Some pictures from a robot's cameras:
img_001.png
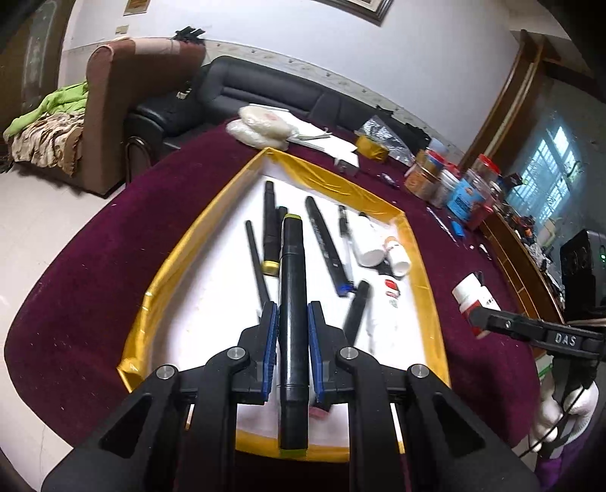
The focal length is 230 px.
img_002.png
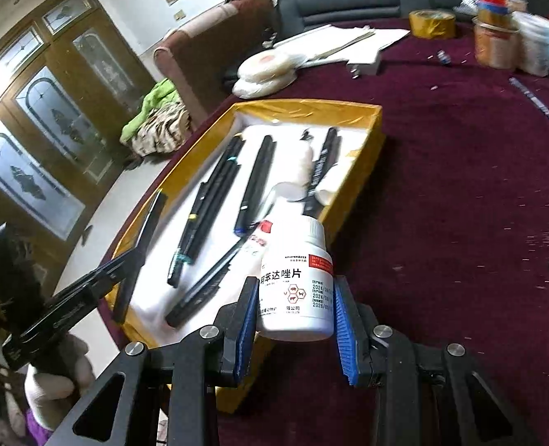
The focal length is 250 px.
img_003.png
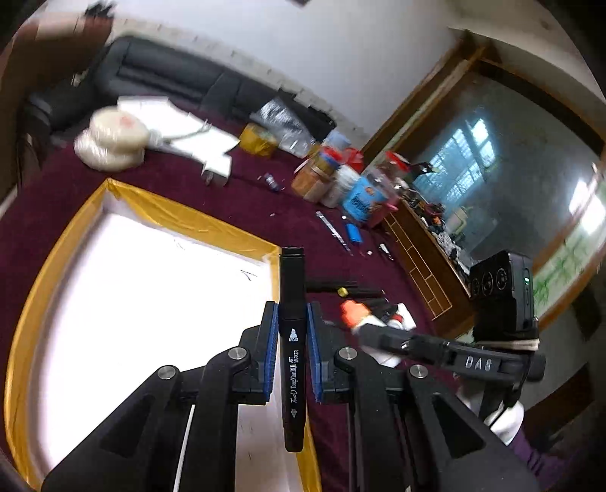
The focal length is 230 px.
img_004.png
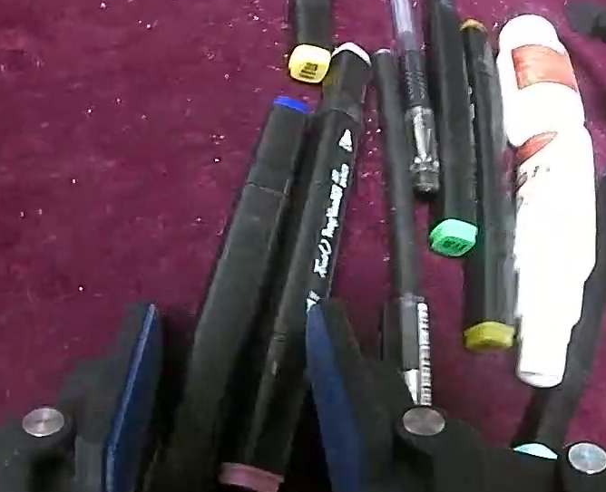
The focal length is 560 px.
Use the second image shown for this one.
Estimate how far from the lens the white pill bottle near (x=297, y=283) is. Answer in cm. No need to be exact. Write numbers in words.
ten centimetres
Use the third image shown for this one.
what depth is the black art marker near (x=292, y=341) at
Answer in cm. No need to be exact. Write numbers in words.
eleven centimetres
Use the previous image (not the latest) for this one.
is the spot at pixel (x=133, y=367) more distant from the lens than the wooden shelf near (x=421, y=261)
nope
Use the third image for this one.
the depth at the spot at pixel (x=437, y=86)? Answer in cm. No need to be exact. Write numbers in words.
one hundred twenty-two centimetres
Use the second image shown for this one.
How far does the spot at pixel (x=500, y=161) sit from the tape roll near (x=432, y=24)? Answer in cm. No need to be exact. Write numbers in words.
thirty-eight centimetres
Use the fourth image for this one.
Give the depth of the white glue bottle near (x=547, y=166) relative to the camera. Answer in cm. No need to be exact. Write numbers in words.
eighteen centimetres
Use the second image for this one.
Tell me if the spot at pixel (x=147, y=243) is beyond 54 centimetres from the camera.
nope
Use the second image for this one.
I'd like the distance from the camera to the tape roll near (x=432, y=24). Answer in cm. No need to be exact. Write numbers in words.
thirty-two centimetres
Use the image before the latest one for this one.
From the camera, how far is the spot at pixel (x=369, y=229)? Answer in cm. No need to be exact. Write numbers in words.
sixty-nine centimetres
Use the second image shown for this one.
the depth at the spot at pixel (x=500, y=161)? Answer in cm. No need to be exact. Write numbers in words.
seventeen centimetres
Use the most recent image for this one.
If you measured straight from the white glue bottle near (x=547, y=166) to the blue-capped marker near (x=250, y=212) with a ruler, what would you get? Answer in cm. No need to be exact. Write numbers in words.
ten centimetres
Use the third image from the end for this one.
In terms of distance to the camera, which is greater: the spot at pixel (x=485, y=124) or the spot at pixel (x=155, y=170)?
the spot at pixel (x=155, y=170)
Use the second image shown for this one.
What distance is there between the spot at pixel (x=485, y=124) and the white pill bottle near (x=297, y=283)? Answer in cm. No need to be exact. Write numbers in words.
twenty-nine centimetres
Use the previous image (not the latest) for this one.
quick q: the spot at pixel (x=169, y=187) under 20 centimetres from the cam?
nope
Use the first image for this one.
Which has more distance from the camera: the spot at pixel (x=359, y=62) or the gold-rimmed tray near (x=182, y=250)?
the spot at pixel (x=359, y=62)
